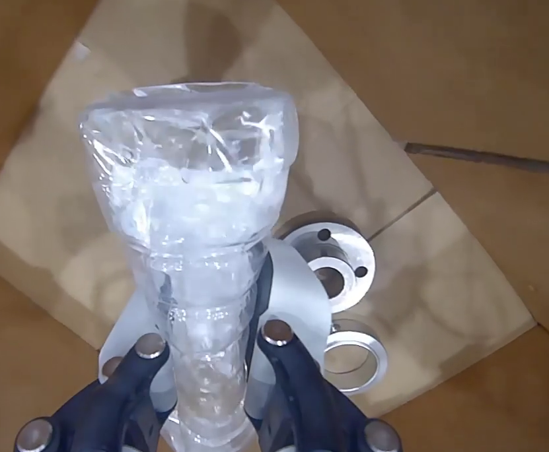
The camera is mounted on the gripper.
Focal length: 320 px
Operator: How far from the camera would you say the box floor at <468, 268> is?
[A] 7.5 inches
[B] 4.2 inches
Robot: [A] 7.5 inches
Operator: Estimate the camera's range to the metal flange at <339, 260>.
[A] 3.2 inches
[B] 6.8 inches
Robot: [B] 6.8 inches
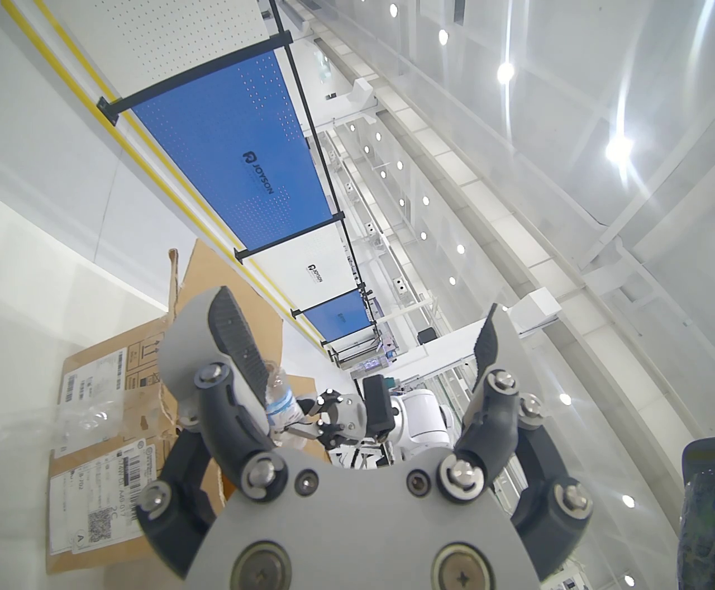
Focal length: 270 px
Operator: How far from the camera would you say the spot at pixel <136, 55> is?
[A] 33.4 inches
[B] 52.2 inches
Robot: [B] 52.2 inches
Operator: Estimate the camera's range to the spot at pixel <530, 196>.
[A] 576.1 inches
[B] 192.0 inches
[C] 332.6 inches
Robot: [B] 192.0 inches
